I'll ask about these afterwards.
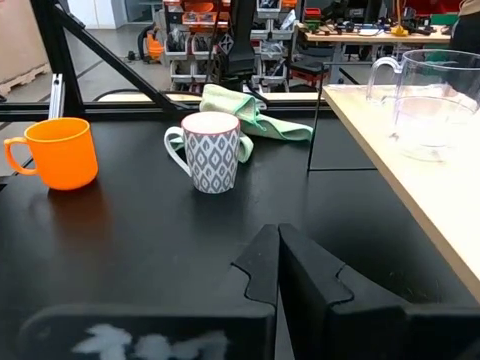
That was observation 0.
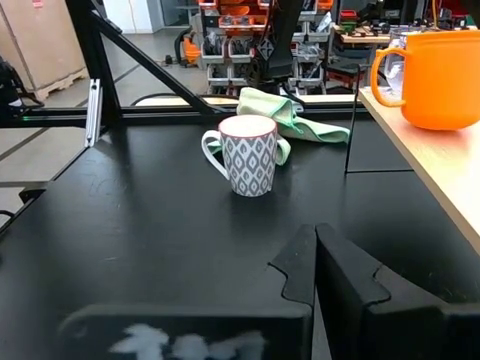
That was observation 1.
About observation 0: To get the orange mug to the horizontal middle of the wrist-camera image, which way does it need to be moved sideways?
Right.
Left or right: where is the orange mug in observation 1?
Right.
